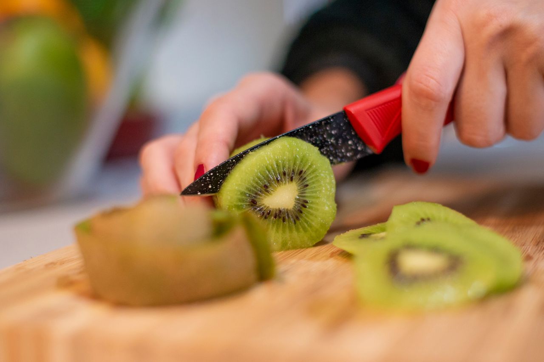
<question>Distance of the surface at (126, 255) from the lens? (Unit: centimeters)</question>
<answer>Roughly 27.1 centimeters from the viewpoint.</answer>
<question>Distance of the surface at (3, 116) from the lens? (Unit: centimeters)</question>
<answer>Roughly 42.4 centimeters from the viewpoint.</answer>
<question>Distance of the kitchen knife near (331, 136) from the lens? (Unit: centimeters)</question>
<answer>Roughly 36.2 centimeters from the viewpoint.</answer>
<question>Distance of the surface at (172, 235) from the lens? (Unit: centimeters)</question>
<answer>Roughly 27.4 centimeters from the viewpoint.</answer>
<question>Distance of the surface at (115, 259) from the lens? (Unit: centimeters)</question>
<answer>Roughly 27.4 centimeters from the viewpoint.</answer>
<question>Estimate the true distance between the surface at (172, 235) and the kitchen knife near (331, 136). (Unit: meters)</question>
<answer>I get 0.112 meters.</answer>
